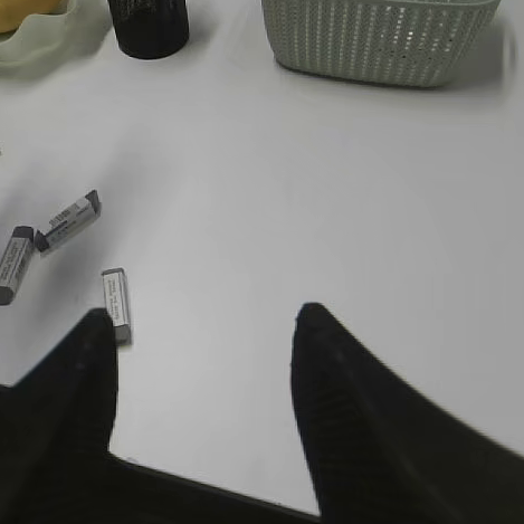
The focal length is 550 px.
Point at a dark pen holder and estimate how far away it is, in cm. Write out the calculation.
Location: (145, 21)
Opposite edges: (113, 24), (188, 24)
Apparent size = 188 − 113 = 75 px
Real size ≈ 7.4 cm
Distance from the camera = focal length × real size ÷ apparent size = 550 × 7.4 ÷ 75 = 54.3 cm
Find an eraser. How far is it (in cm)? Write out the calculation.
Location: (115, 304)
Opposite edges: (113, 269), (121, 346)
Apparent size = √((121 − 113)² + (346 − 269)²) = 77 px
Real size ≈ 5.6 cm
Distance from the camera = focal length × real size ÷ apparent size = 550 × 5.6 ÷ 77 = 40.0 cm
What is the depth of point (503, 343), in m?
0.35
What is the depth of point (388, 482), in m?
0.07
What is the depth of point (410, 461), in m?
0.07
